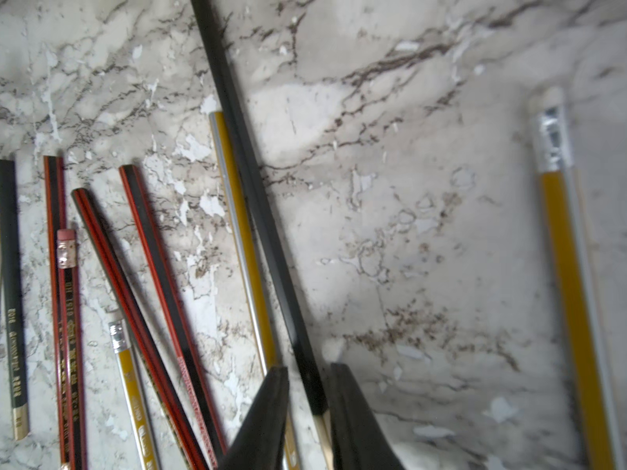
(1) How far back from the lens is the spot at x=325, y=344 (centimeters)?
Solution: Roughly 10.0cm from the viewpoint.
(2) Which lies at a shorter distance from the camera: the spot at x=382, y=62 or the spot at x=100, y=68?
Solution: the spot at x=382, y=62
(3) How far does the spot at x=325, y=344 sit from the spot at x=100, y=68 (centimeters)?
Solution: roughly 15.6cm
(4) How far is the spot at x=504, y=313 from me, looking through this camera (centimeters)?
Solution: About 8.1cm.
(5) Tell me how far into the scene the spot at x=369, y=375 sits, measured from the camera. Answer in centimeters.
Solution: It's about 9.6cm away.
